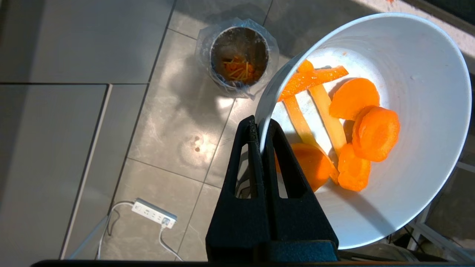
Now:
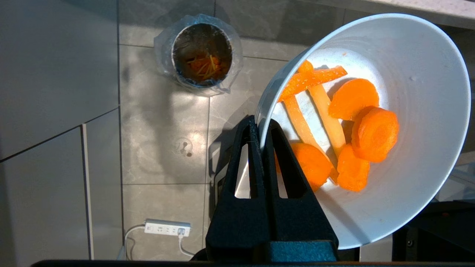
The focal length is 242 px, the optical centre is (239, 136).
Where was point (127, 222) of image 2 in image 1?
[119, 195]
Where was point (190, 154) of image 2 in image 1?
[198, 149]
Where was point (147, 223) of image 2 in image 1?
[136, 202]
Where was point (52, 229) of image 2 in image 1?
[48, 167]
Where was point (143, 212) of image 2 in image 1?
[136, 190]
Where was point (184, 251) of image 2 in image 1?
[162, 242]
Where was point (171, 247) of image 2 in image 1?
[151, 233]
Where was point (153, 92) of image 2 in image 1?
[183, 80]
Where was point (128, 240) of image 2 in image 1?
[114, 213]
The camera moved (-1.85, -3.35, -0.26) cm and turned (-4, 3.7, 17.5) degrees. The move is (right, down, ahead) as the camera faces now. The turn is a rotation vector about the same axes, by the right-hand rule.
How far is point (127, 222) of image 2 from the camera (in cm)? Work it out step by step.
In image 1: (119, 195)
Lens distortion: small
Without the rotation = (119, 195) rotated by (4, -3.7, -17.5) degrees = (123, 215)
Parallax in y = 215 − 222 = -7 px, too small to triangulate
Depth ≈ 111.5 cm
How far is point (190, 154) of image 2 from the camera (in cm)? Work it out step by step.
In image 1: (198, 149)
Lens distortion: small
Without the rotation = (198, 149) rotated by (4, -3.7, -17.5) degrees = (185, 147)
Parallax in y = 147 − 154 = -7 px, too small to triangulate
Depth ≈ 109.6 cm
